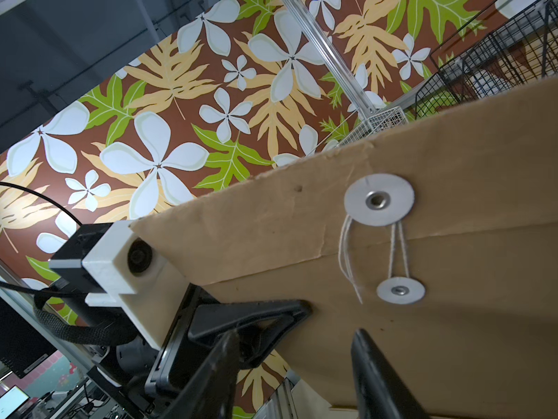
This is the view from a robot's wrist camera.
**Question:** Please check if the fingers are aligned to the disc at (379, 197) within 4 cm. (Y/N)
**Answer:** N

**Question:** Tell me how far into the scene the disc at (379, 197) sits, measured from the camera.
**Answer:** 8.8 cm

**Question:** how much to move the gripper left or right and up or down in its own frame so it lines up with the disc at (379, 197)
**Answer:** 3.1 cm to the right; 5.2 cm up

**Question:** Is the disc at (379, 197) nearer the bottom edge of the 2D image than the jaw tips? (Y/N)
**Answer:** N

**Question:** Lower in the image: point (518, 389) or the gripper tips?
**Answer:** point (518, 389)

